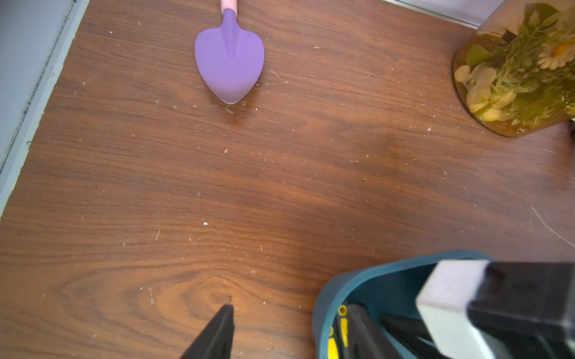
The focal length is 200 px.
the purple trowel at (x=229, y=62) range from camera ... 217 mm
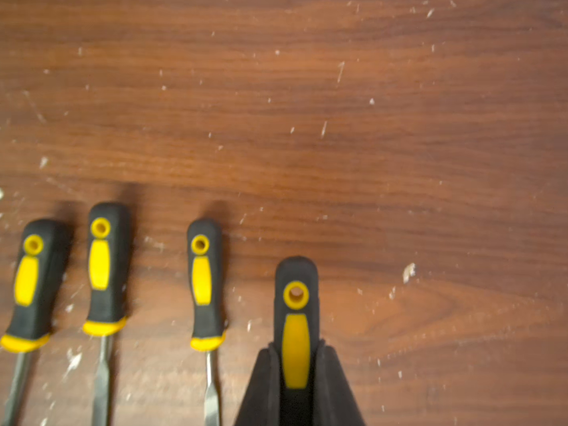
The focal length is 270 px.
the spot at pixel (x=521, y=202) range from camera ... 164 mm
